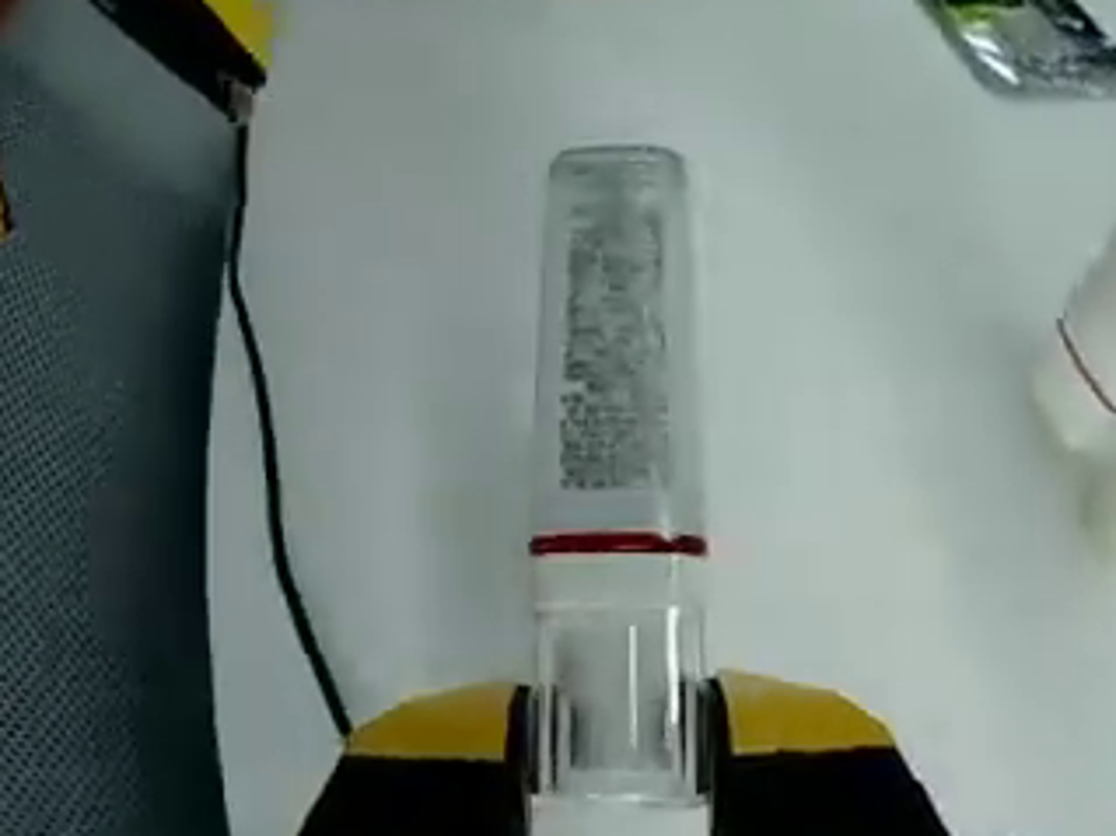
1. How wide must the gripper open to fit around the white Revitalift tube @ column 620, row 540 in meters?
~0.026 metres
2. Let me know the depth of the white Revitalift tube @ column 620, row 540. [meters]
~0.110 metres
